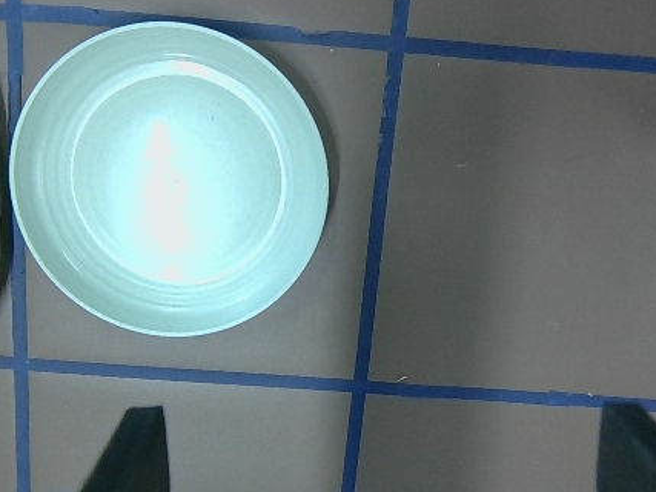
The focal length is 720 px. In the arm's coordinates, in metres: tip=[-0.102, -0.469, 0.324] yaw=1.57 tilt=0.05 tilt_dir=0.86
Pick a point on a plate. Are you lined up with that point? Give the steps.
Plate: pixel (168, 179)
Going straight down, the gripper lands at: (339, 187)
Error right in the picture: about -0.111 m
Error up in the picture: about 0.009 m
Picture right, in the arm's axes = (cos(yaw), sin(yaw)) = (cos(1.57), sin(1.57)) = (0.001, 1.000)
Picture up, in the arm's axes = (-sin(yaw), cos(yaw)) = (-1.000, 0.001)
Move = error right * picture right + error up * picture up = -0.111 * (0.001, 1.000) + 0.009 * (-1.000, 0.001) = (-0.009, -0.111) m
Goal = tip + move = (-0.102, -0.469) + (-0.009, -0.111) = (-0.111, -0.580) m
Distance to move = sqrt((-0.009)^2 + (-0.111)^2) = 0.111 m
Lined up (within 0.02 m)? 0.111 >= 0.02, so no
